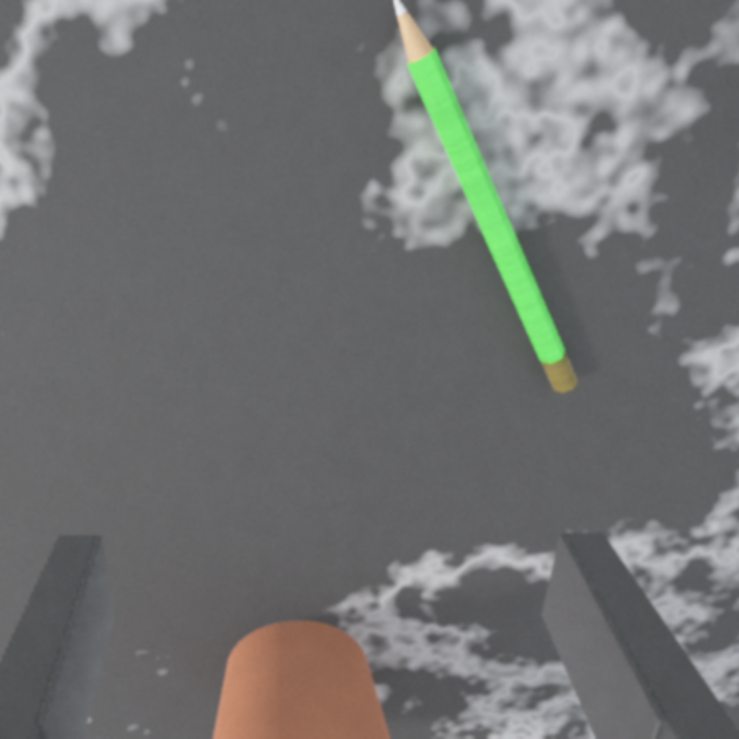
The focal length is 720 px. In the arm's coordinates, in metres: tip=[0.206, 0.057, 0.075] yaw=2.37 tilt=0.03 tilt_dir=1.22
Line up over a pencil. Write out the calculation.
Pencil: at (483, 199)
Going straight down, the gripper lands at: (299, 306)
Error right in the picture ≈ 0.053 m
Error up in the picture ≈ 0.037 m
Picture right, in the arm's axes = (cos(yaw), sin(yaw)) = (cos(2.37), sin(2.37)) = (-0.717, 0.697)
Picture up, in the arm's axes = (-sin(yaw), cos(yaw)) = (-0.697, -0.717)
Move = error right * picture right + error up * picture up = 0.053 * (-0.717, 0.697) + 0.037 * (-0.697, -0.717) = (-0.064, 0.010) m
Target = tip + move = (0.206, 0.057) + (-0.064, 0.010) = (0.142, 0.067) m
Distance to move = sqrt((-0.064)^2 + 0.010^2) = 0.065 m
Lined up before moving (within 0.02 m)? 0.065 >= 0.02, so no
